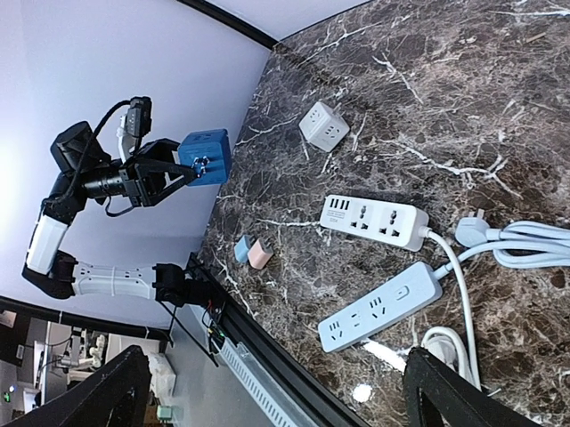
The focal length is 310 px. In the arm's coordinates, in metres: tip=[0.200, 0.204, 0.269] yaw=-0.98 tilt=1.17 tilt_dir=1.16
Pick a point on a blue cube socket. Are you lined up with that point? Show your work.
Blue cube socket: pixel (208, 146)
Going straight down, the gripper lands at: (486, 334)
Offset right in the picture ~ -0.212 m
Offset up in the picture ~ 0.249 m
Picture right, in the arm's axes = (cos(yaw), sin(yaw)) = (cos(-0.98), sin(-0.98)) = (0.557, -0.830)
Picture up, in the arm's axes = (-sin(yaw), cos(yaw)) = (0.830, 0.557)
Move = offset right * picture right + offset up * picture up = -0.212 * (0.557, -0.830) + 0.249 * (0.830, 0.557) = (0.089, 0.315) m
Target = tip + move = (0.200, 0.204) + (0.089, 0.315) = (0.289, 0.519) m
Distance to move = sqrt(0.089**2 + 0.315**2) = 0.327 m
Lined up (within 0.02 m)? 0.327 >= 0.02, so no
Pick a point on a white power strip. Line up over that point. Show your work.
White power strip: pixel (394, 224)
Going straight down, the gripper lands at: (486, 334)
Offset right in the picture ~ -0.077 m
Offset up in the picture ~ 0.140 m
Picture right, in the arm's axes = (cos(yaw), sin(yaw)) = (cos(-0.98), sin(-0.98)) = (0.557, -0.830)
Picture up, in the arm's axes = (-sin(yaw), cos(yaw)) = (0.830, 0.557)
Move = offset right * picture right + offset up * picture up = -0.077 * (0.557, -0.830) + 0.140 * (0.830, 0.557) = (0.073, 0.142) m
Target = tip + move = (0.200, 0.204) + (0.073, 0.142) = (0.273, 0.346) m
Distance to move = sqrt(0.073**2 + 0.142**2) = 0.160 m
Lined up to begin with (within 0.02 m)? 0.160 >= 0.02, so no
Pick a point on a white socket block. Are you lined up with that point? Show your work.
White socket block: pixel (323, 128)
Going straight down, the gripper lands at: (486, 334)
Offset right in the picture ~ -0.159 m
Offset up in the picture ~ 0.330 m
Picture right, in the arm's axes = (cos(yaw), sin(yaw)) = (cos(-0.98), sin(-0.98)) = (0.557, -0.830)
Picture up, in the arm's axes = (-sin(yaw), cos(yaw)) = (0.830, 0.557)
Move = offset right * picture right + offset up * picture up = -0.159 * (0.557, -0.830) + 0.330 * (0.830, 0.557) = (0.185, 0.316) m
Target = tip + move = (0.200, 0.204) + (0.185, 0.316) = (0.385, 0.520) m
Distance to move = sqrt(0.185**2 + 0.316**2) = 0.366 m
Lined up (within 0.02 m)? 0.366 >= 0.02, so no
